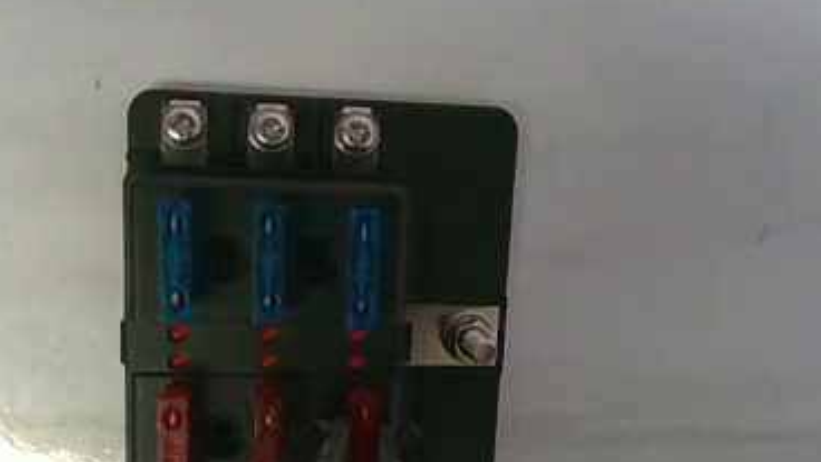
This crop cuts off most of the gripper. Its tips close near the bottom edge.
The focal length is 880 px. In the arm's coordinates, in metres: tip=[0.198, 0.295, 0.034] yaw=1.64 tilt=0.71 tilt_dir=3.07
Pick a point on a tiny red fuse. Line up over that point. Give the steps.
Tiny red fuse: at (268, 414)
Spot straight below the gripper: (343, 442)
Error right in the picture: about -0.013 m
Error up in the picture: about 0.003 m
Picture right, in the arm's axes = (cos(yaw), sin(yaw)) = (cos(1.64), sin(1.64)) = (-0.069, 0.998)
Picture up, in the arm's axes = (-sin(yaw), cos(yaw)) = (-0.998, -0.069)
Move = error right * picture right + error up * picture up = -0.013 * (-0.069, 0.998) + 0.003 * (-0.998, -0.069) = (-0.002, -0.013) m
Target = tip + move = (0.198, 0.295) + (-0.002, -0.013) = (0.196, 0.282) m
Length of the move = sqrt((-0.002)^2 + (-0.013)^2) = 0.013 m
Lined up before moving (within 0.02 m)? 0.013 < 0.02, so yes
